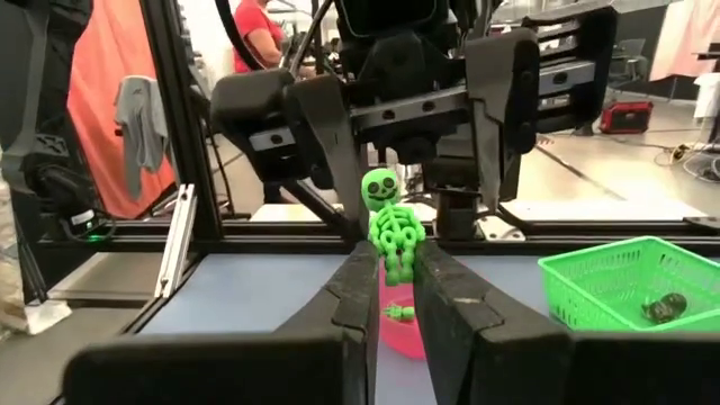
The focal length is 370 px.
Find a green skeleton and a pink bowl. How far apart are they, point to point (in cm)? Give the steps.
Green skeleton: at (396, 226), depth: about 10.3 cm
Pink bowl: at (401, 336), depth: about 32.3 cm
Gap in the image plane: about 11.6 cm
Depth gap = 32.3 - 10.3 = 22.0 cm
Total distance = sqrt(gap in the image plane^2 + depth gap^2) = sqrt(11.6^2 + 22.0^2) = 24.9 cm
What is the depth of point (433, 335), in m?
0.083
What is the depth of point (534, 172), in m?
3.178
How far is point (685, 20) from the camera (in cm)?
400.4
